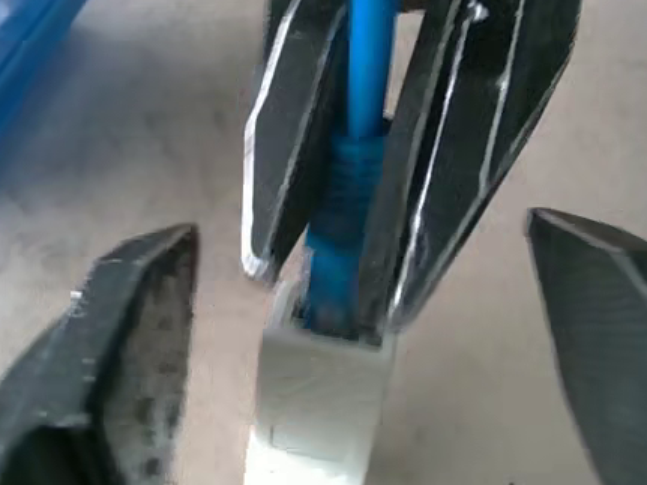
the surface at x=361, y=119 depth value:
75 millimeters
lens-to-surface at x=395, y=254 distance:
68 millimeters
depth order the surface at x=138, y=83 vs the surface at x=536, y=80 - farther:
the surface at x=138, y=83
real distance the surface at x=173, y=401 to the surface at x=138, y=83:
118 millimeters
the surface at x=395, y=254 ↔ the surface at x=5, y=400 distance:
45 millimeters
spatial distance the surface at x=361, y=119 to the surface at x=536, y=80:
22 millimeters
